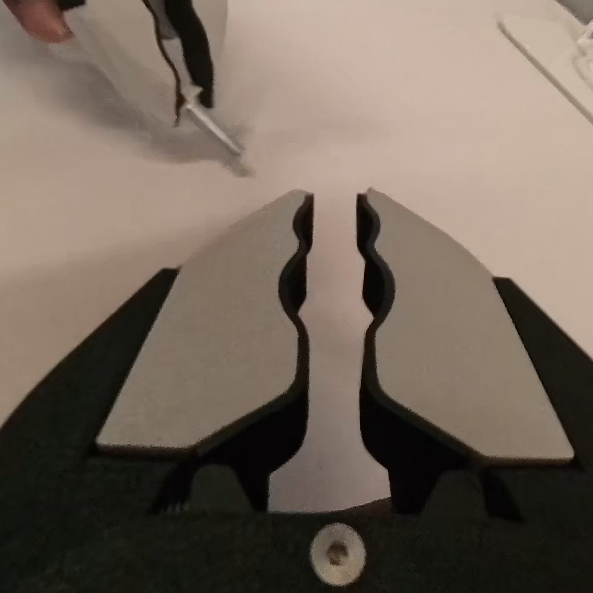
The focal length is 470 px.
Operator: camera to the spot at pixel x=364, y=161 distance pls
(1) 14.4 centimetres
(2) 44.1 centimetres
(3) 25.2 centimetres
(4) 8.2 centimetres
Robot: 3
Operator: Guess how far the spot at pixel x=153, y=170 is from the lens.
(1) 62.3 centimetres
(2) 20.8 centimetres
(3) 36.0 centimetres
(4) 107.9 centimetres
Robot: 2
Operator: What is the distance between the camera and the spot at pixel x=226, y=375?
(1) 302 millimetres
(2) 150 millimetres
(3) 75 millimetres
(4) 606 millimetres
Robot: 3
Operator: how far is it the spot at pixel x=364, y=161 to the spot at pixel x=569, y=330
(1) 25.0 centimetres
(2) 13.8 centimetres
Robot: 2
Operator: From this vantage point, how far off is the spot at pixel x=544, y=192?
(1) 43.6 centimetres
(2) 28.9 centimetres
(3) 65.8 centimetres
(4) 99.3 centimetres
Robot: 2
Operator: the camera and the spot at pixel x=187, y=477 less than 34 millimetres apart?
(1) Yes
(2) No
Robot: 2
